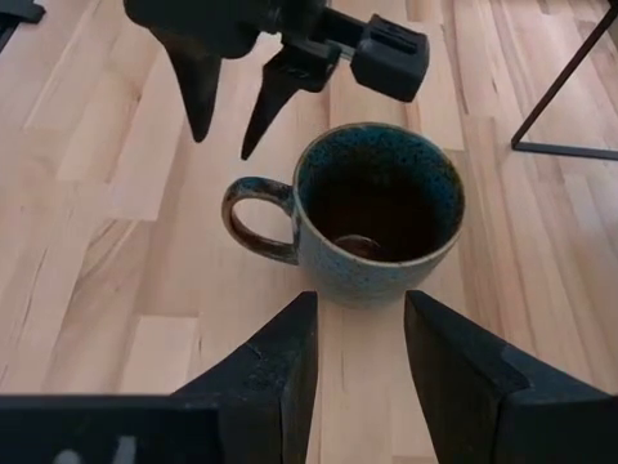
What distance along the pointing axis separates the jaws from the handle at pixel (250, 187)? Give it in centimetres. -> Around 14.0 cm to go.
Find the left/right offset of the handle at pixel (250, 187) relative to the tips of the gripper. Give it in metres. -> Just about 0.055 m left.
